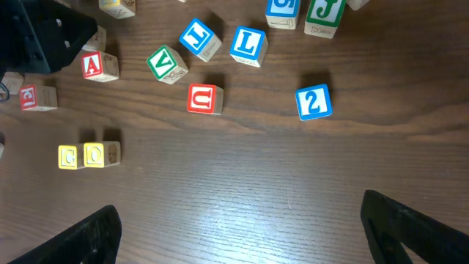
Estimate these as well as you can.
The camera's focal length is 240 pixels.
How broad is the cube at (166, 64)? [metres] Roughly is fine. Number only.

0.04

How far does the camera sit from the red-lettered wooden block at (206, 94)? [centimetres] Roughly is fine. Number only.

25

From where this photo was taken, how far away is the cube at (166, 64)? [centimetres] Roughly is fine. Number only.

26

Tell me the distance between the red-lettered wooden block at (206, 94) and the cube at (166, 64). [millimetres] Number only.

57

